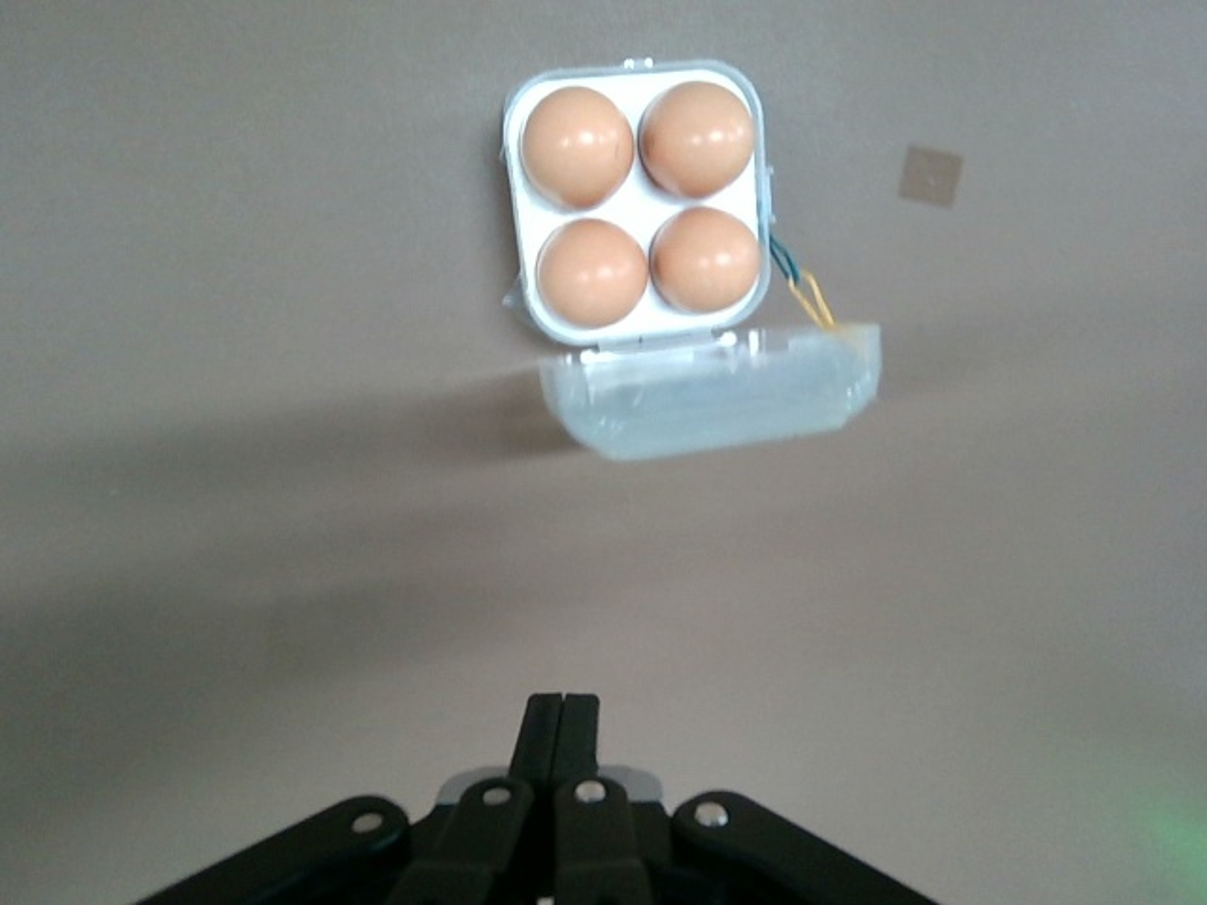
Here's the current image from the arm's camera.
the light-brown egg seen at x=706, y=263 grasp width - 4.2 centimeters.
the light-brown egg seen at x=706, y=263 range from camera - 27.2 centimeters.
